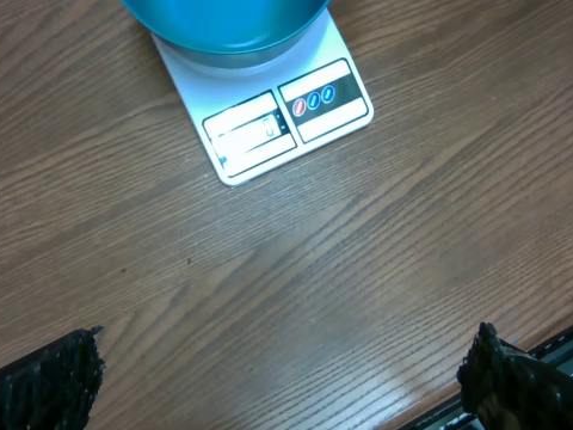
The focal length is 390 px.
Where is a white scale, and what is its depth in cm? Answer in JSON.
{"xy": [271, 109], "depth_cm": 34.0}
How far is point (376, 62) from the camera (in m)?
0.369
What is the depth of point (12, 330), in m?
0.332
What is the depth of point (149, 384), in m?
0.336
